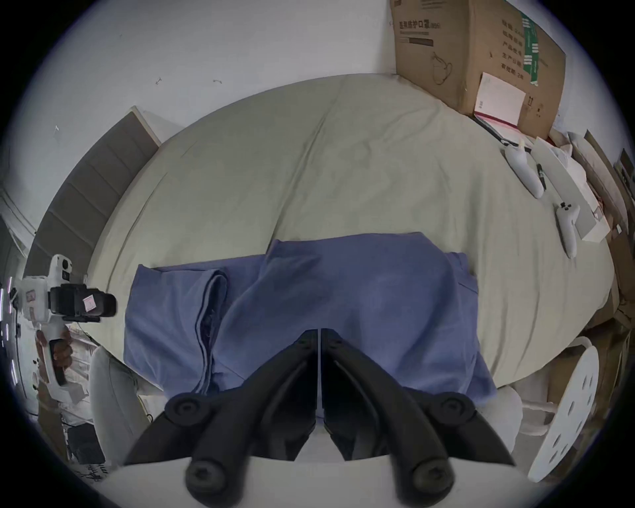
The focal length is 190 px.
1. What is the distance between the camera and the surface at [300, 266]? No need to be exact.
18cm
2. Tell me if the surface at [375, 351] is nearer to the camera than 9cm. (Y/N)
N
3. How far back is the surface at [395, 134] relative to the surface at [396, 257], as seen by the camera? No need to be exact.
12cm
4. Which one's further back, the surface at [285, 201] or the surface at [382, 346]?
The surface at [285, 201]
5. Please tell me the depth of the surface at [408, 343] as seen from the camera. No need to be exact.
13cm
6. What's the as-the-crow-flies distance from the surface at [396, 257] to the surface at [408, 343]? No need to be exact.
8cm
